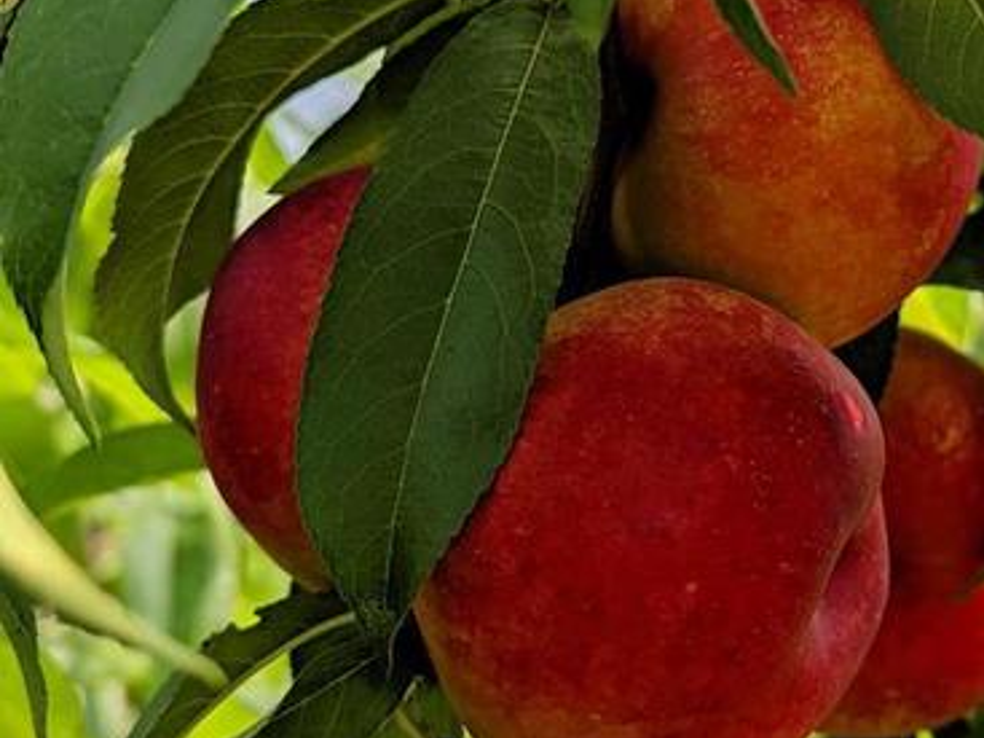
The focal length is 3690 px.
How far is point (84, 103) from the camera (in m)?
0.44
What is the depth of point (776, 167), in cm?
56.6
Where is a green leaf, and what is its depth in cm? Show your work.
Location: (443, 301)
Opposite edges: (352, 602), (534, 6)
Apparent size = sqrt((534 - 352)^2 + (602 - 6)^2) = 623 px
Actual size: about 8.6 cm
Depth = focal length * actual size / apparent size = 3690 * 8.6 / 623 = 50.9 cm
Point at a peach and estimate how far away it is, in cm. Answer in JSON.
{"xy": [668, 548], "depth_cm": 53.3}
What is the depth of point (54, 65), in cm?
44.5
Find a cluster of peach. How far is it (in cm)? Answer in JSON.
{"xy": [706, 422], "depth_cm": 54.0}
